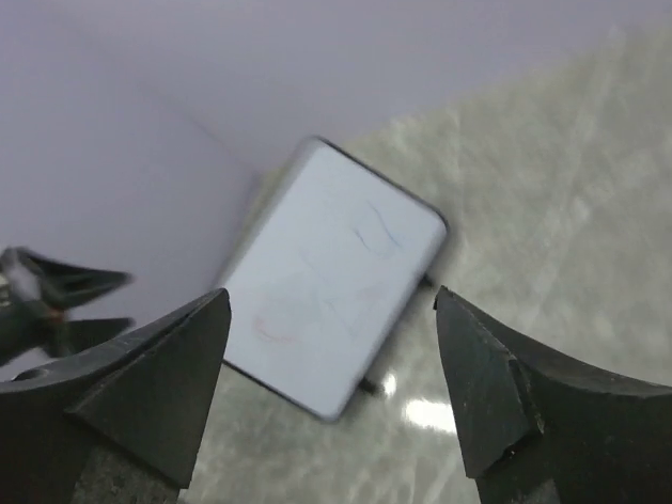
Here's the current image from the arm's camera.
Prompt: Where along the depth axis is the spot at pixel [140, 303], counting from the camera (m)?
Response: 0.853 m

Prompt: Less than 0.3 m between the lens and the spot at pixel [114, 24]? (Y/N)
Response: N

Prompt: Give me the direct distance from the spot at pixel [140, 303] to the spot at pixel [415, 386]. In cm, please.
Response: 61.3 cm

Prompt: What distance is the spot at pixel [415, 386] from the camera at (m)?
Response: 0.482 m

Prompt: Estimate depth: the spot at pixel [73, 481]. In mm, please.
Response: 70 mm

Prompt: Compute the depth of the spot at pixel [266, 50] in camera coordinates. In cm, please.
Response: 73.3 cm

